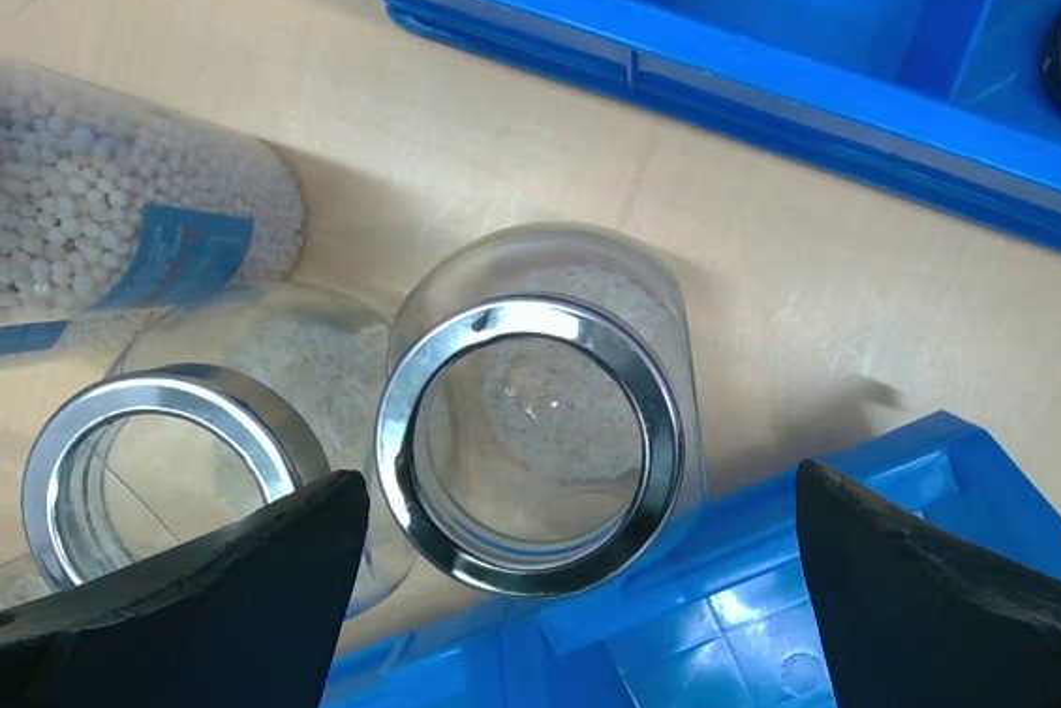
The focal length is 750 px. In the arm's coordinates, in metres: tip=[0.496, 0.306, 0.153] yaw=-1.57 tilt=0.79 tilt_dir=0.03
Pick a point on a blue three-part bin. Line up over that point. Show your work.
Blue three-part bin: at (658, 701)
Spot straight below the gripper: (599, 415)
Offset right in the image ≈ 0.020 m
Offset up in the image ≈ -0.110 m
Image right, in the arm's axes = (cos(yaw), sin(yaw)) = (cos(-1.57), sin(-1.57)) = (0.001, -1.000)
Image up, in the arm's axes = (-sin(yaw), cos(yaw)) = (1.000, 0.001)
Move = offset right × image right + offset up × image up = 0.020 × (0.001, -1.000) + (-0.110) × (1.000, 0.001) = (-0.110, -0.020) m
Target = tip + move = (0.496, 0.306) + (-0.110, -0.020) = (0.386, 0.286) m
Length of the move = √((-0.110)² + (-0.020)²) = 0.112 m
Lined up already (within 0.02 m)? 0.112 ≥ 0.02, so no
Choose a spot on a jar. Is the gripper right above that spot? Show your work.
Jar: at (539, 429)
Spot straight below the gripper: (599, 415)
Offset right in the image ≈ -0.021 m
Offset up in the image ≈ -0.005 m
Image right, in the arm's axes = (cos(yaw), sin(yaw)) = (cos(-1.57), sin(-1.57)) = (0.001, -1.000)
Image up, in the arm's axes = (-sin(yaw), cos(yaw)) = (1.000, 0.001)
Move = offset right × image right + offset up × image up = -0.021 × (0.001, -1.000) + (-0.005) × (1.000, 0.001) = (-0.005, 0.021) m
Target = tip + move = (0.496, 0.306) + (-0.005, 0.021) = (0.491, 0.327) m
Length of the move = √((-0.005)² + 0.021²) = 0.022 m
Lined up (within 0.02 m)? 0.022 ≥ 0.02, so no
